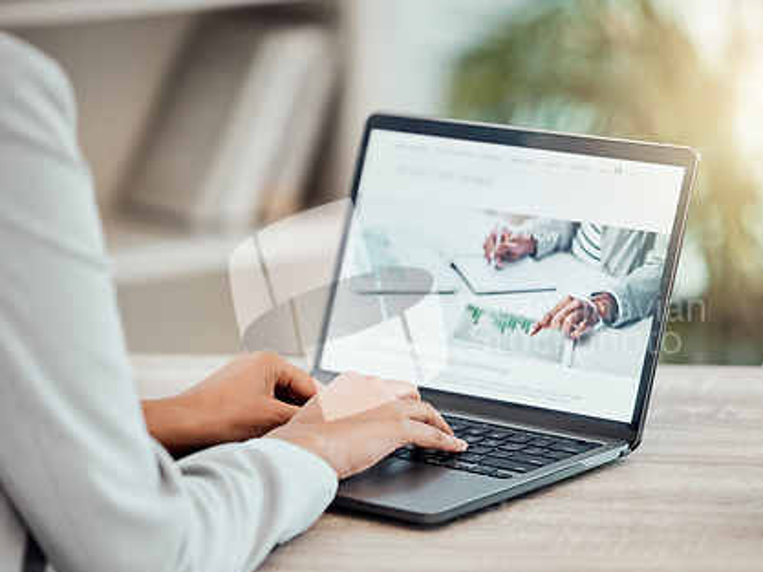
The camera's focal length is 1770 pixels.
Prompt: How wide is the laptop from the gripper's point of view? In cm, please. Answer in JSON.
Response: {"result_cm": 29}

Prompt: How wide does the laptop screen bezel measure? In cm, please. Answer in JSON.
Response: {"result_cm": 29}

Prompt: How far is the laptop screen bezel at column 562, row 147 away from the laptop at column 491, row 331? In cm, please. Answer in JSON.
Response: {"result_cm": 15}

